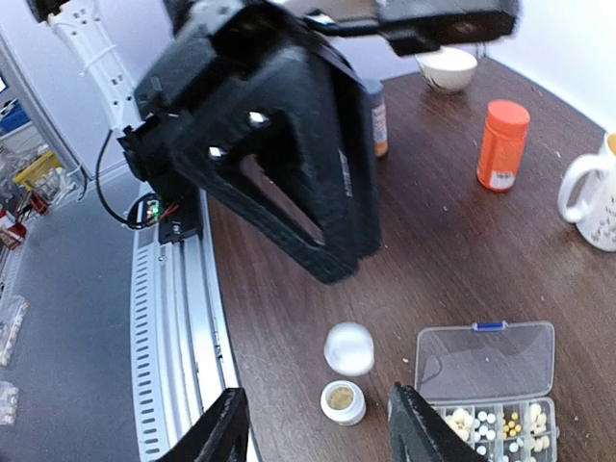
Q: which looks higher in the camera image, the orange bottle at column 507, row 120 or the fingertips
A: the orange bottle at column 507, row 120
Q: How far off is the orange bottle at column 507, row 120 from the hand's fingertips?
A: 35.0cm
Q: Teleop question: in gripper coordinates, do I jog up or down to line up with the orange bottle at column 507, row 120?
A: up
